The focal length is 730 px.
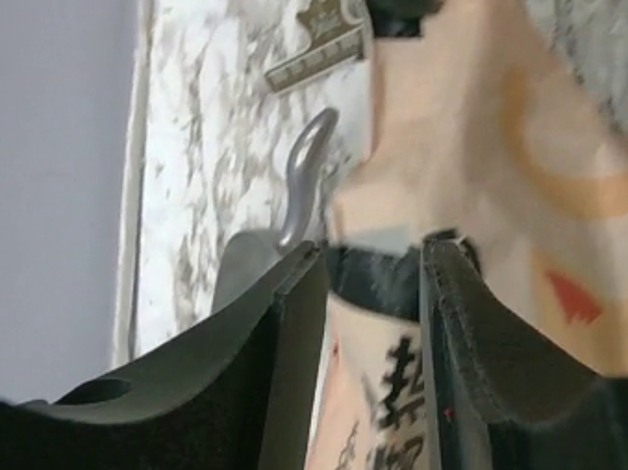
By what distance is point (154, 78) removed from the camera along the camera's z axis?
629 millimetres

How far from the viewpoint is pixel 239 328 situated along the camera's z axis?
9.8cm

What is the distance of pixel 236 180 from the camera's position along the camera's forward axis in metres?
0.550

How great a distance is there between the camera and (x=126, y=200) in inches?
26.80

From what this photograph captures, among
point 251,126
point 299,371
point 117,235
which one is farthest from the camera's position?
point 117,235

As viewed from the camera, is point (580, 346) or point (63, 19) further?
point (63, 19)

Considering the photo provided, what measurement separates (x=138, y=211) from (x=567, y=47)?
440mm

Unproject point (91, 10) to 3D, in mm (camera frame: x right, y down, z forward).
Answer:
(-191, -195, 637)

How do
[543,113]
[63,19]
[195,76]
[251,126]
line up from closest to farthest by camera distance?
[543,113] → [251,126] → [195,76] → [63,19]

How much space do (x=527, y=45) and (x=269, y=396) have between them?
0.515 ft

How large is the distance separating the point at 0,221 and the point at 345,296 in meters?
0.507

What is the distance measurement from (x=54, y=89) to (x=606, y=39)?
0.474 meters

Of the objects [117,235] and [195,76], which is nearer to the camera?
[195,76]

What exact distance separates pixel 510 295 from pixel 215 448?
137 millimetres

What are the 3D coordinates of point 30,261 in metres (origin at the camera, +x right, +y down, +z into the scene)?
(-0.239, 0.021, 0.656)

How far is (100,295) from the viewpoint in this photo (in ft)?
2.316

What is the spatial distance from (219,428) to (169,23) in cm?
57.9

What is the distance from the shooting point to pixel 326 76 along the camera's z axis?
1.530 ft

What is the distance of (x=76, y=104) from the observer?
64.9 centimetres

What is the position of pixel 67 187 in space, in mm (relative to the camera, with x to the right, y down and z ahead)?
(-213, -43, 662)

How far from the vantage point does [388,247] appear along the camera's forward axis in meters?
0.193

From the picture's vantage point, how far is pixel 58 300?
2.232 feet

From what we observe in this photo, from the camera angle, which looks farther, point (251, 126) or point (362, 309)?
point (251, 126)
